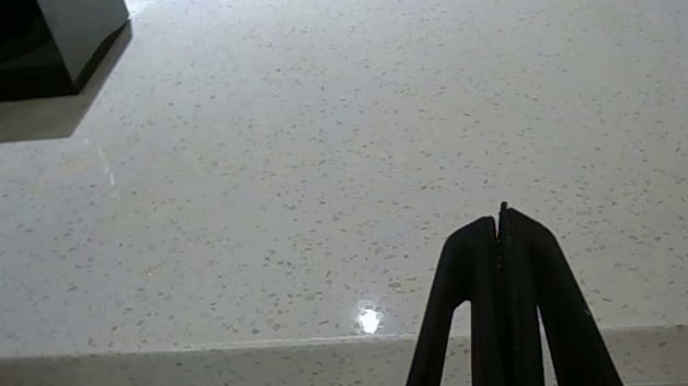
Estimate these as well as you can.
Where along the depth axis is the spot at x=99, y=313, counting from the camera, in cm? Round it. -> about 32 cm
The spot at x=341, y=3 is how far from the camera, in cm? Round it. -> about 54 cm
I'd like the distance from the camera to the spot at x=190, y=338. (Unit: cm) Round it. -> about 30 cm
